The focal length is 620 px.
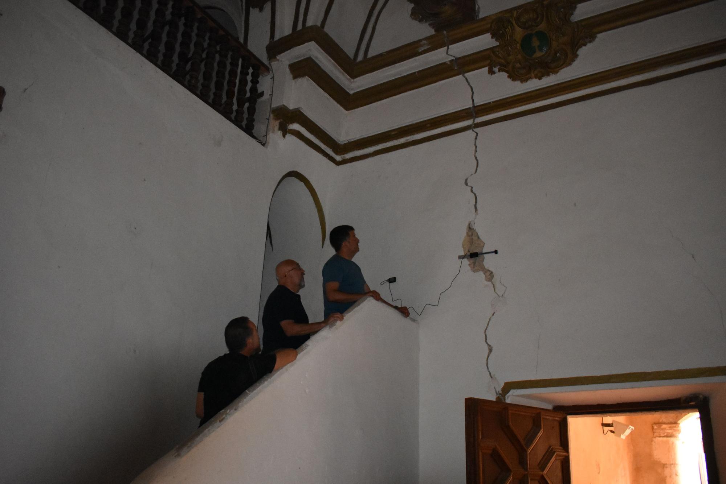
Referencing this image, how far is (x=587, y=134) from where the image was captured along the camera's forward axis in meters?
5.13

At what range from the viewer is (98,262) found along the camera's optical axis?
154 inches

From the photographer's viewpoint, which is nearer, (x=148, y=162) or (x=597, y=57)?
(x=148, y=162)

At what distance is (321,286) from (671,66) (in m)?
3.54

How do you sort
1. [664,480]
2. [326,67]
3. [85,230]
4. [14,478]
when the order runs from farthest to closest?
[664,480], [326,67], [85,230], [14,478]

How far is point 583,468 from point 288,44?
5.24m

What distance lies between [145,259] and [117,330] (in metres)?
0.53

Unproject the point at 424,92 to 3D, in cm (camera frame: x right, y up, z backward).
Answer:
(61, 147, -614)

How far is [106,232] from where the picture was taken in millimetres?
3990

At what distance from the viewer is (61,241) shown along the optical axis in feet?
12.2

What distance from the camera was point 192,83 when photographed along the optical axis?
16.2ft

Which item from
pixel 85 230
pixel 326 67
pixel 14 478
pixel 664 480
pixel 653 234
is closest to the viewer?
pixel 14 478

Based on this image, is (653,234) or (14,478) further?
(653,234)

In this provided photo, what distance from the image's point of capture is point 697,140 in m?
4.66

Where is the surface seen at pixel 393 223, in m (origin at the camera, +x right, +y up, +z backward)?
(0.29, 0.17, -5.80)

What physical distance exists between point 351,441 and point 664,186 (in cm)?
297

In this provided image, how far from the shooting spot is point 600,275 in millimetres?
4664

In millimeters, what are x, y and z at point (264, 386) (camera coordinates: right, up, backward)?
(-507, -743, -3203)

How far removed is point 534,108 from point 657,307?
2.03 m

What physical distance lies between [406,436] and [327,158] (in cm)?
291

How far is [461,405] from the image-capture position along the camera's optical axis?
4.80 m

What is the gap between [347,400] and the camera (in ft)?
13.0

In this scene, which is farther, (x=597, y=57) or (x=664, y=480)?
(x=664, y=480)
